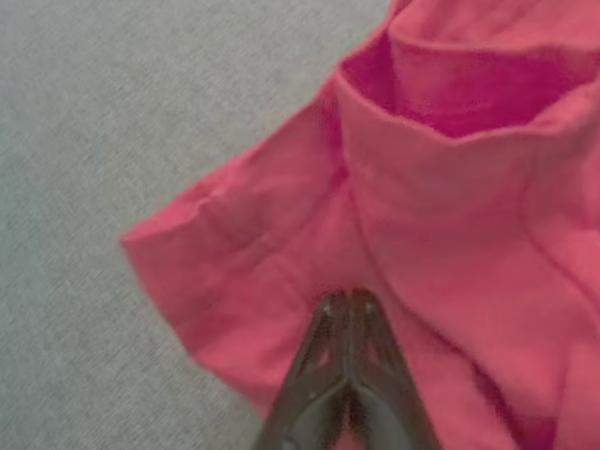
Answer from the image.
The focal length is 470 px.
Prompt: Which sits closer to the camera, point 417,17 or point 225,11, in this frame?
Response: Point 417,17

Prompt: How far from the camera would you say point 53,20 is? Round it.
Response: 11 in

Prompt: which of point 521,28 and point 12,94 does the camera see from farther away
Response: Point 12,94

